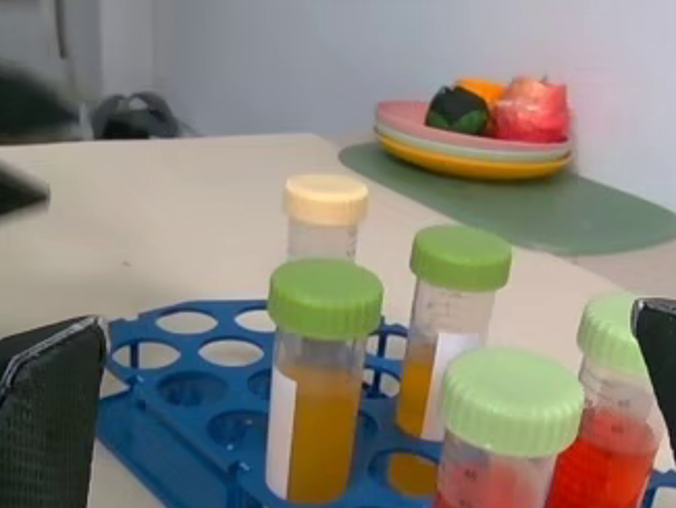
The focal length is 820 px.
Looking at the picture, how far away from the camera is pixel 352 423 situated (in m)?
0.254

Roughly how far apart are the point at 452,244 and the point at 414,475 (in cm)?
8.1

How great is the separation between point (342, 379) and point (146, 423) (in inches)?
4.13

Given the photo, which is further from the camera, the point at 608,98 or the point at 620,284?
the point at 608,98

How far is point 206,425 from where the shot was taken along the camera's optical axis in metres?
0.294

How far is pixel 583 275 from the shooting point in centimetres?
60.1

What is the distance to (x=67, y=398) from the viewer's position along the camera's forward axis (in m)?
0.084

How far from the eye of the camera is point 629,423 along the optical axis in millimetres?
242

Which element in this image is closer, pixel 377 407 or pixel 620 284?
pixel 377 407

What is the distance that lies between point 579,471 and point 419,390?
0.066 meters

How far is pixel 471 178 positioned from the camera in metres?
0.788

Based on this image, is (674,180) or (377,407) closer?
(377,407)

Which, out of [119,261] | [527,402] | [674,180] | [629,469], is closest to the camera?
[527,402]

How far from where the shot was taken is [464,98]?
2.648 ft

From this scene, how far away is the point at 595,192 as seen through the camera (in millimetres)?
798

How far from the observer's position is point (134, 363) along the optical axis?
1.183 feet

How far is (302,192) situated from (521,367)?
14.5cm

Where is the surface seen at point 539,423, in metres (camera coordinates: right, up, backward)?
(0.046, -0.039, -0.187)

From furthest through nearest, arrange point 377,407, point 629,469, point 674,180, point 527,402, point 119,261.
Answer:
point 674,180 > point 119,261 > point 377,407 > point 629,469 > point 527,402

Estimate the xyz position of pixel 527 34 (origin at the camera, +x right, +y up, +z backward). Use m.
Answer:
(0.197, 0.227, -0.886)

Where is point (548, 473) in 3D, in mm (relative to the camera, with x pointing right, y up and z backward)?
(50, -53, -195)

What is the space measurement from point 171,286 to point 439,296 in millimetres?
269

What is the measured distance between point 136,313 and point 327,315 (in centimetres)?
26.6
